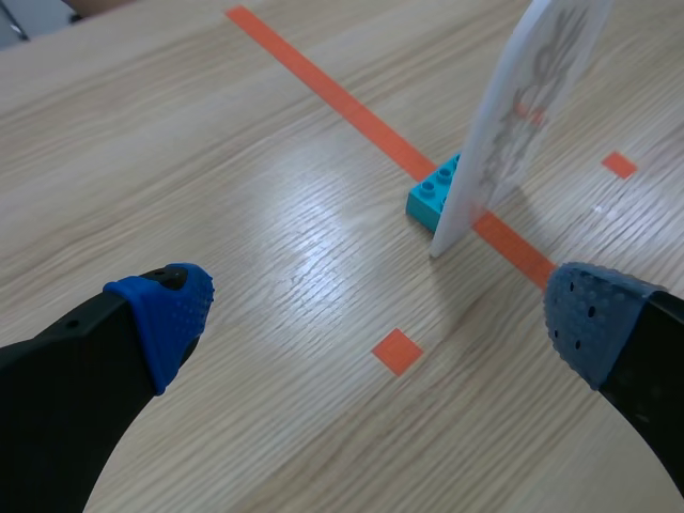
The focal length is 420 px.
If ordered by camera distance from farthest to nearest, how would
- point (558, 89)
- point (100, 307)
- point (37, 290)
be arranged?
1. point (37, 290)
2. point (558, 89)
3. point (100, 307)

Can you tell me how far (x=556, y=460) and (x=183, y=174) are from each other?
276 mm

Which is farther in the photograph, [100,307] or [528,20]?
[528,20]

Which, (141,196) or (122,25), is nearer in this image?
(141,196)

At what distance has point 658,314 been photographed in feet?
0.245

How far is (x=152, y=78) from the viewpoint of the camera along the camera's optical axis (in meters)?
0.327

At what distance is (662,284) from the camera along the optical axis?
0.812ft

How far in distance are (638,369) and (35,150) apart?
0.362 meters

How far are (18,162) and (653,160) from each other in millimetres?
443

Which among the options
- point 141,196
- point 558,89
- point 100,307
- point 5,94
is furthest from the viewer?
point 5,94

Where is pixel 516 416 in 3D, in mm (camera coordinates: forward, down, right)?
(213, 78, 87)

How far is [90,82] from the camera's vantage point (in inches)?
12.79

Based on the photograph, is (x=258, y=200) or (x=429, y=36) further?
(x=429, y=36)

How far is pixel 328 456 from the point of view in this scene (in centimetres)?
20.4

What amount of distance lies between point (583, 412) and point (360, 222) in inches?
6.33

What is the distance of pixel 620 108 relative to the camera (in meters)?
0.315

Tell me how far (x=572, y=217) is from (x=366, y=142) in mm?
146

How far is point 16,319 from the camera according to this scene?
0.770 feet

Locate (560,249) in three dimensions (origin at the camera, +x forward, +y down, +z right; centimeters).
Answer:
(25.8, -0.9, 13.3)

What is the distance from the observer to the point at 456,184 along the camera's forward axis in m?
0.196

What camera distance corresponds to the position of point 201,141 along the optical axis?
0.976ft

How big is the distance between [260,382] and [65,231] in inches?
6.33

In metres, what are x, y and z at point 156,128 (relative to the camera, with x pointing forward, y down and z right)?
(0.303, -0.098, -0.137)
